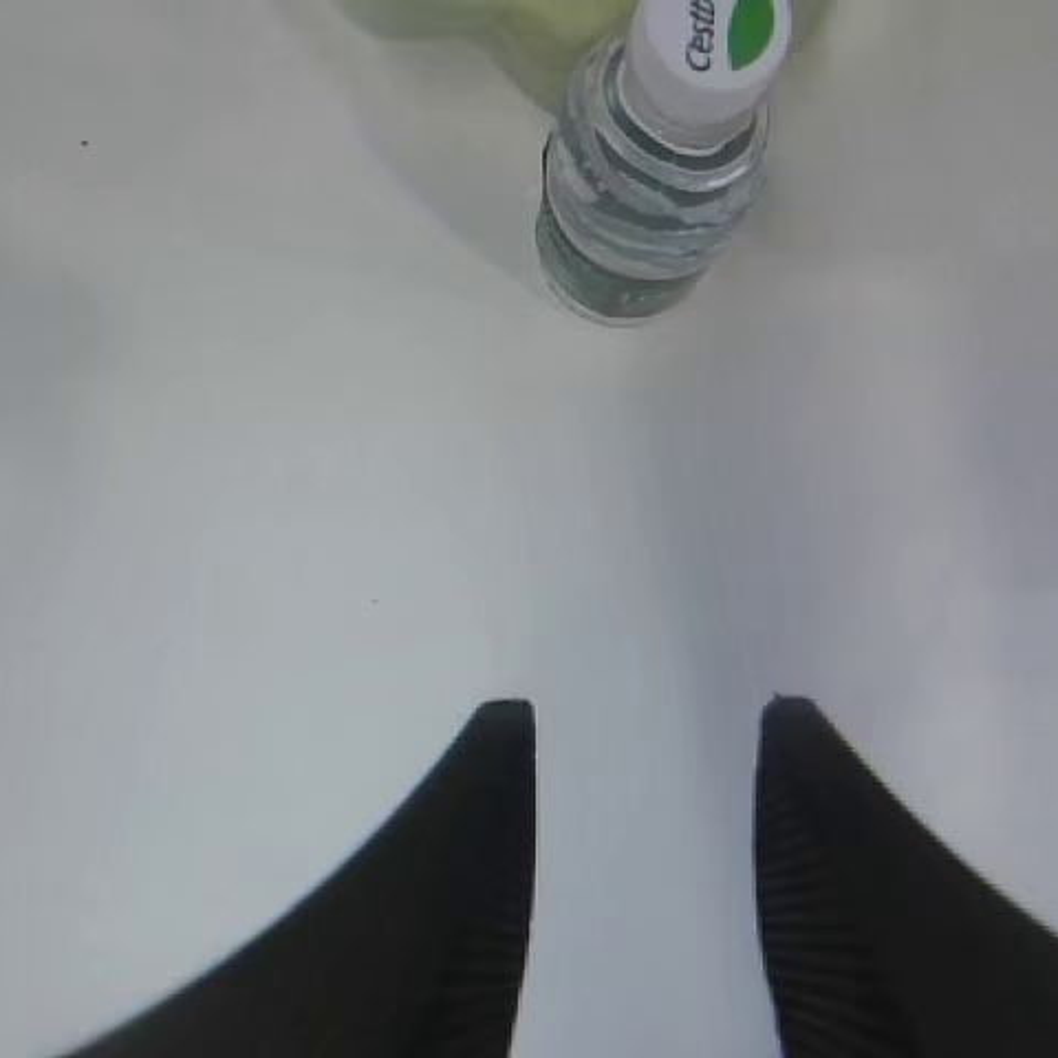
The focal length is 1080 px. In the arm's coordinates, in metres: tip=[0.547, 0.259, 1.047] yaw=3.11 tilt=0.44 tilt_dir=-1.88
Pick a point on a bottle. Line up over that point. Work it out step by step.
Bottle: at (653, 155)
Spot straight below the gripper: (540, 629)
Gap right in the image: about 0.018 m
Gap up in the image: about 0.123 m
Image right, in the arm's axes = (cos(yaw), sin(yaw)) = (cos(3.11), sin(3.11)) = (-1.000, 0.032)
Image up, in the arm's axes = (-sin(yaw), cos(yaw)) = (-0.032, -1.000)
Move = gap right * image right + gap up * image up = 0.018 * (-1.000, 0.032) + 0.123 * (-0.032, -1.000) = (-0.022, -0.122) m
Goal = tip + move = (0.547, 0.259) + (-0.022, -0.122) = (0.525, 0.137) m
Distance to move = sqrt((-0.022)^2 + (-0.122)^2) = 0.124 m
Lined up to begin with (within 0.02 m)? 0.124 >= 0.02, so no
